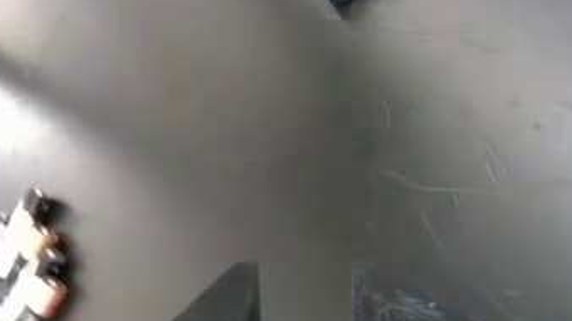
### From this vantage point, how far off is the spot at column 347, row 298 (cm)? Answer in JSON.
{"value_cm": 19.2}

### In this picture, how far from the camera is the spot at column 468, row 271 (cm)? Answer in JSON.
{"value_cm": 17.4}

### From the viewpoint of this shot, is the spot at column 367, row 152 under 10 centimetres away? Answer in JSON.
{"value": false}

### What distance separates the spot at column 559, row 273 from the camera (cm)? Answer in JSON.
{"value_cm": 16.1}

